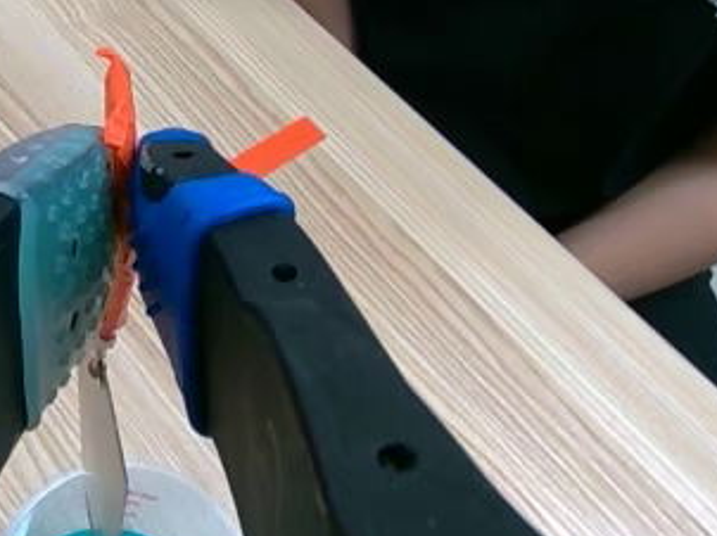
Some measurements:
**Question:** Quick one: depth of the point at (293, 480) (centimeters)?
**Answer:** 7.4 centimeters

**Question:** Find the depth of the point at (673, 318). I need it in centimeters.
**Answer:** 78.3 centimeters

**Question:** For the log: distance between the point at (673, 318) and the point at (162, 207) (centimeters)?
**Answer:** 72.6 centimeters

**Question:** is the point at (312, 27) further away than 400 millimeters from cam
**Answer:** yep

